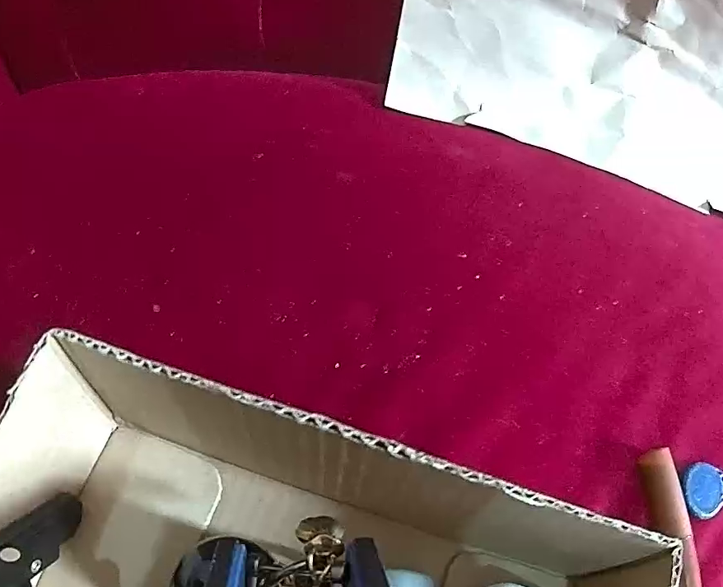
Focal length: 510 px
Tell me the distance from the camera to the reddish-brown tube seen at (669, 502). In cm, please.

17.5

I need the depth offset of the small blue tag seen at (706, 489) relative to the box seen at (319, 426), please. In cm, please.

6.0

camera to the point at (361, 224) distance pls
In cm, please.

26.3

Depth reading at the point at (553, 75), in cm?

32.1

